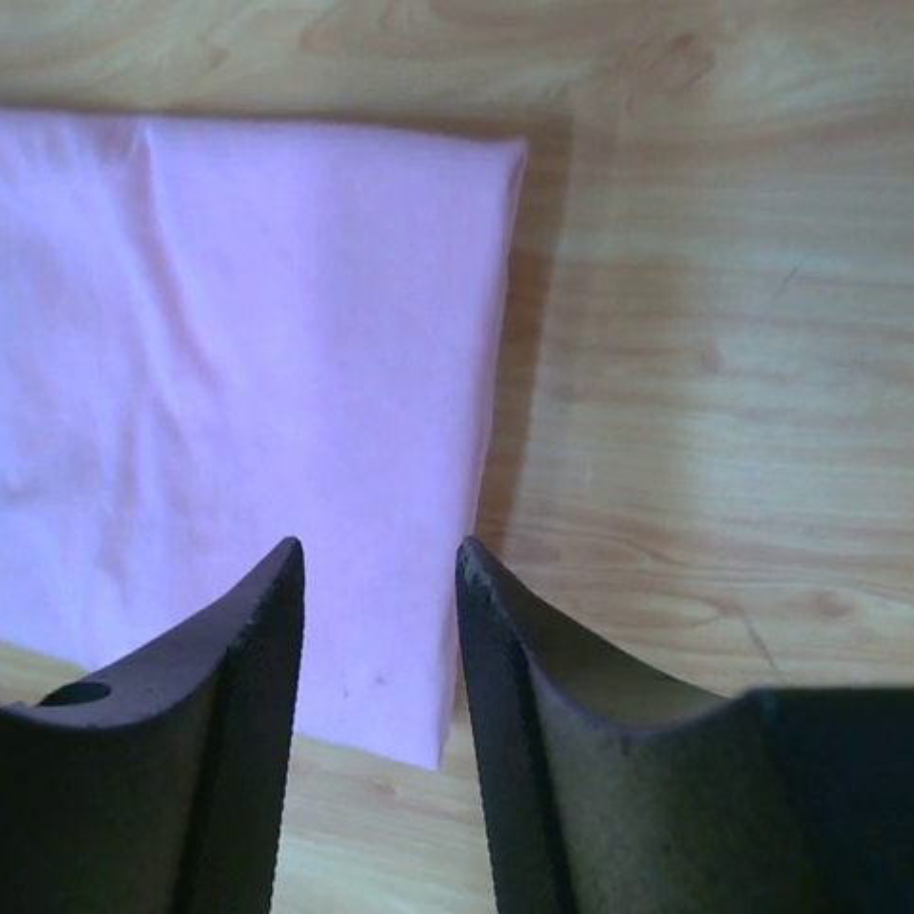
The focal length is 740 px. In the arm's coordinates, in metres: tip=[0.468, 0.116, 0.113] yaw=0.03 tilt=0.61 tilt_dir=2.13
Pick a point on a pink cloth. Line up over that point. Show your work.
Pink cloth: at (189, 341)
Where the gripper would land: (460, 452)
Error right in the image ≈ -0.091 m
Error up in the image ≈ 0.024 m
Image right, in the arm's axes = (cos(yaw), sin(yaw)) = (cos(0.03), sin(0.03)) = (1.000, 0.030)
Image up, in the arm's axes = (-sin(yaw), cos(yaw)) = (-0.030, 1.000)
Move = error right × image right + error up × image up = -0.091 × (1.000, 0.030) + 0.024 × (-0.030, 1.000) = (-0.092, 0.021) m
Target = tip + move = (0.468, 0.116) + (-0.092, 0.021) = (0.376, 0.137) m
Length of the move = √((-0.092)² + 0.021²) = 0.094 m
Already lined up (within 0.02 m)? 0.094 ≥ 0.02, so no
